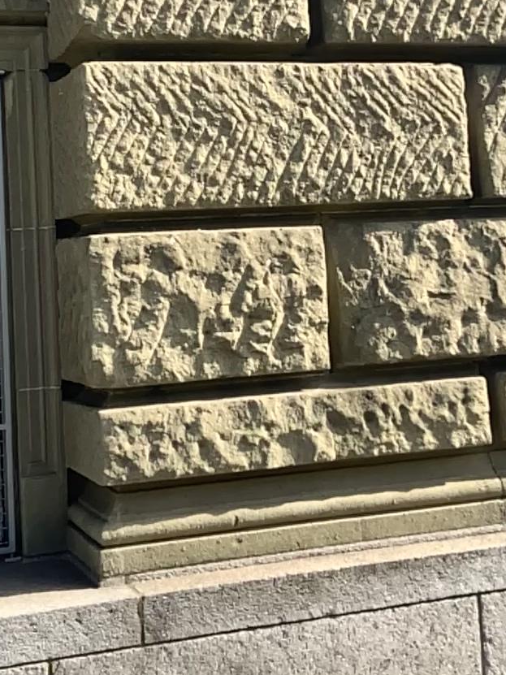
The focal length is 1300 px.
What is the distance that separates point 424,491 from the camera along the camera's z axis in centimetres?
410

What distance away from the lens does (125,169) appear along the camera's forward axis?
376cm

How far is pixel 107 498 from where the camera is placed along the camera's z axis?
384 centimetres

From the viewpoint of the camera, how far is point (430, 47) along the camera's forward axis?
13.4ft

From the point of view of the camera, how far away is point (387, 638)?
3913 millimetres

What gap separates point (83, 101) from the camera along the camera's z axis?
3.70m

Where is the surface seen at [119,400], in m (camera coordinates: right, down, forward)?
(-0.38, 0.18, 3.78)

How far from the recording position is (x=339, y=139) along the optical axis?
3979 mm

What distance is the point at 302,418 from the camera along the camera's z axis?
394cm

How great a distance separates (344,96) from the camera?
157 inches
